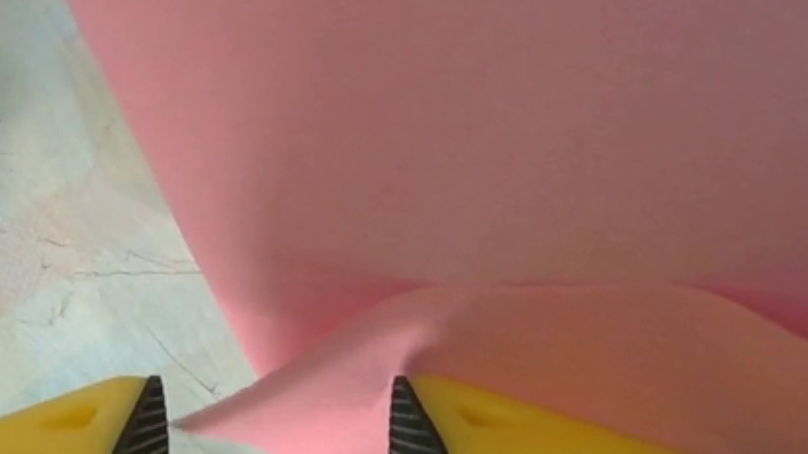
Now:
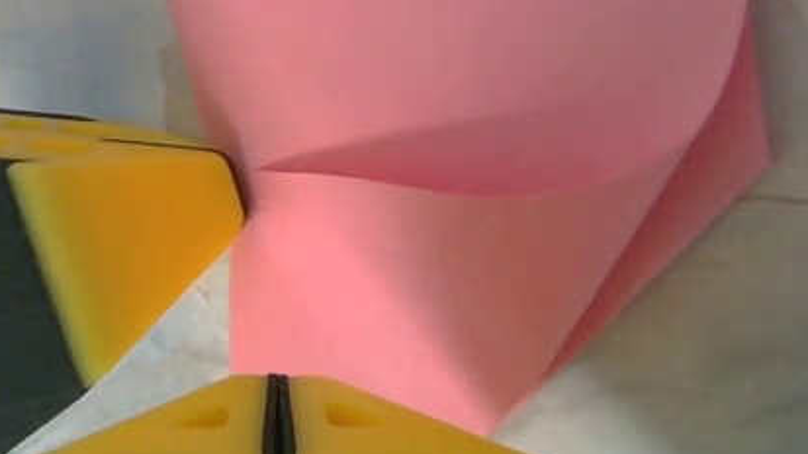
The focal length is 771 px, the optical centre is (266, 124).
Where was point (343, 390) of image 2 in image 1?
on the gripper
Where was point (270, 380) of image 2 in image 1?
on the gripper
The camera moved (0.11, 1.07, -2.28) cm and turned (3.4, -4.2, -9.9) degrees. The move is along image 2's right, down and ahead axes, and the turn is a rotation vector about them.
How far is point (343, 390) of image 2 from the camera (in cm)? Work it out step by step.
In image 1: it moves with the camera, so can't triangulate
Estimated depth: about 8.3 cm
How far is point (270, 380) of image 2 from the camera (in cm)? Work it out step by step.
In image 1: it moves with the camera, so can't triangulate
Estimated depth: about 8.6 cm
